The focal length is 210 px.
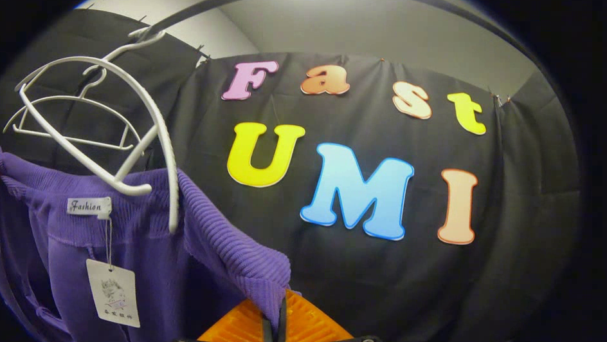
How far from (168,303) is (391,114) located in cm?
98.3

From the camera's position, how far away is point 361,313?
48.2 centimetres

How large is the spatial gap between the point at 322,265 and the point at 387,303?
0.274 metres

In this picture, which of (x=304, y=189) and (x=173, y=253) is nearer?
(x=173, y=253)

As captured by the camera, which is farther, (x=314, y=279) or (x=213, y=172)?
(x=213, y=172)

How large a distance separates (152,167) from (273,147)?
0.734 metres

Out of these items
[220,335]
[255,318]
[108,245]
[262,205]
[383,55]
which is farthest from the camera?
[383,55]

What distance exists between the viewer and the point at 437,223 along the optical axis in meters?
0.599

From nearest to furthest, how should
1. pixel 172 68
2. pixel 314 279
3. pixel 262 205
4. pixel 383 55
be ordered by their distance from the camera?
pixel 314 279 < pixel 262 205 < pixel 172 68 < pixel 383 55

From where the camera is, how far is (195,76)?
1.251 meters

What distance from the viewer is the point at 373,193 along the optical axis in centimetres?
68.3

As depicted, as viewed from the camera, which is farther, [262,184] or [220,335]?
[262,184]

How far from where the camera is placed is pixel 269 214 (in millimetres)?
704

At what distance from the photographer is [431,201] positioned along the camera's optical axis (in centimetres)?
63.8

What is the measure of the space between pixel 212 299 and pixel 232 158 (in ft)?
2.667

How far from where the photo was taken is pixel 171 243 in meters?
0.135

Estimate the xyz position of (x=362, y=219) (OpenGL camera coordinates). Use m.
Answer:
(0.201, -0.175, -0.647)

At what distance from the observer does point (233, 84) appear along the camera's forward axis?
112.8cm

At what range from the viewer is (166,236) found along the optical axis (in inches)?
5.31

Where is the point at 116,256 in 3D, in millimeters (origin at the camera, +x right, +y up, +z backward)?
(-173, -84, -116)

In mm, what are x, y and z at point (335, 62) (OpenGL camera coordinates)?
(210, 716, -1041)

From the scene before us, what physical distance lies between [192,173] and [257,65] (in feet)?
2.848

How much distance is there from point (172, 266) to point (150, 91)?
138.7 centimetres
